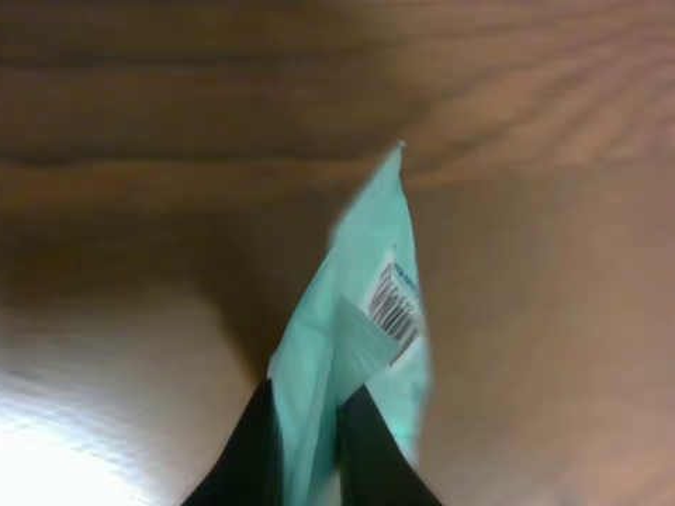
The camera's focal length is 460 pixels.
Question: The spot at pixel (114, 217) and the spot at pixel (9, 367): distance?
a: 20 centimeters
b: 5 centimeters
c: 10 centimeters
d: 2 centimeters
Answer: b: 5 centimeters

Question: If I drew a straight line from the spot at pixel (280, 263) to the spot at pixel (104, 30), how long would it be?
a: 4 centimeters
b: 9 centimeters
c: 2 centimeters
Answer: b: 9 centimeters

Question: Guess how far the spot at pixel (104, 30) is from the lens.
a: 18 centimeters
b: 12 centimeters
Answer: b: 12 centimeters

Question: Let me know the depth of the spot at pixel (114, 217).
a: 12 centimeters
b: 6 centimeters
Answer: a: 12 centimeters

Question: Estimate depth: the spot at pixel (280, 263).
a: 15 centimeters
b: 26 centimeters
Answer: a: 15 centimeters

